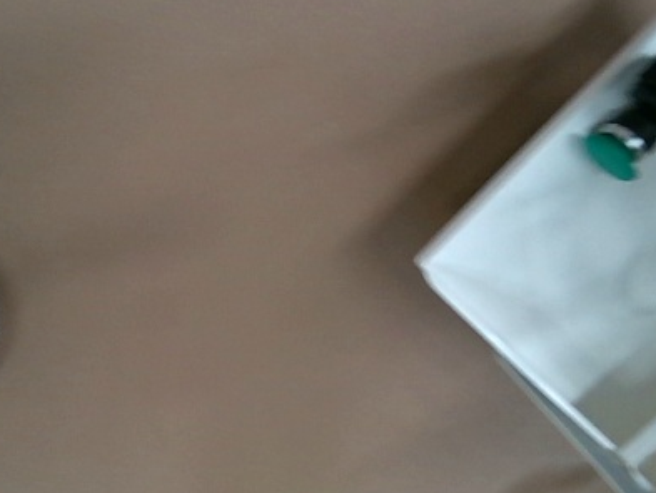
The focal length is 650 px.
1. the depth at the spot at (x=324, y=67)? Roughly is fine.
0.42 m
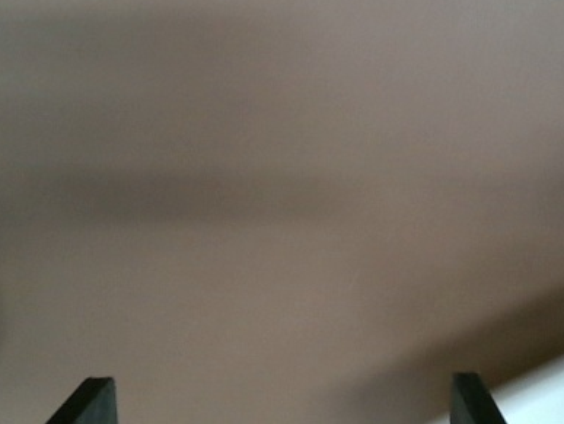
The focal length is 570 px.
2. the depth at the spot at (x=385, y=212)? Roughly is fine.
0.37 m
